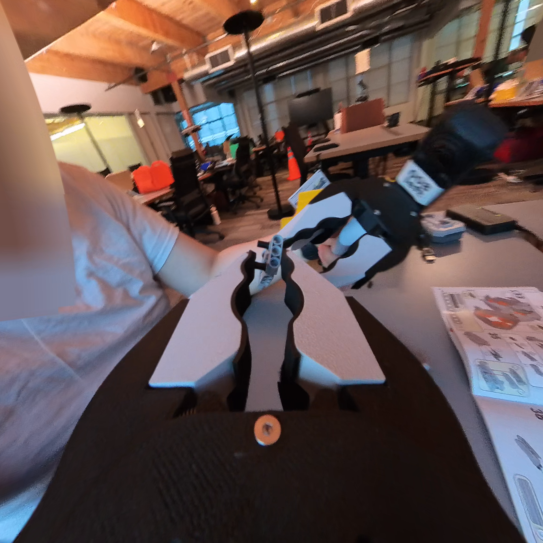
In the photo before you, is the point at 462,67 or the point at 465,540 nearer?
the point at 465,540

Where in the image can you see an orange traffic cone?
[293, 164]

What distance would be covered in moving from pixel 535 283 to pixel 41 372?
0.648m

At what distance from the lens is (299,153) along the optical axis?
81.76 inches

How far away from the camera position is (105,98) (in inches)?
195.83

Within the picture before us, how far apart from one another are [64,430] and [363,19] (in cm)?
735.8

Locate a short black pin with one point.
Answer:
[260,264]

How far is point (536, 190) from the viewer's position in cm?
205.9

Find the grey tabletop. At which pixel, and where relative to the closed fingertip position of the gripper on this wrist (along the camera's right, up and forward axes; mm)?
[411,308], offset (216, -70, 196)

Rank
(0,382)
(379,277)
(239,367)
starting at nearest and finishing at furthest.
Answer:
(239,367) < (0,382) < (379,277)

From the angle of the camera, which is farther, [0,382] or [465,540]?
[0,382]

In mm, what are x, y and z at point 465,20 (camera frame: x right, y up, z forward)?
(3934, 5084, 4609)

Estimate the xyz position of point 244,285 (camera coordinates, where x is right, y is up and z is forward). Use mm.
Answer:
(-12, -6, 102)

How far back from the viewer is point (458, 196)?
234.5 centimetres

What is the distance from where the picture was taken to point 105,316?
0.317 metres

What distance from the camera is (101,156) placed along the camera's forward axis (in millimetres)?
3715

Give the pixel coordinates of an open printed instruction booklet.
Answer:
[499, 338]

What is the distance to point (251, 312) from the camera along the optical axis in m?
0.431

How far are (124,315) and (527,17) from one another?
7.322 meters

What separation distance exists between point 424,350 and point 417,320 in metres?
0.053

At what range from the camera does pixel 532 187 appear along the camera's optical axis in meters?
2.141
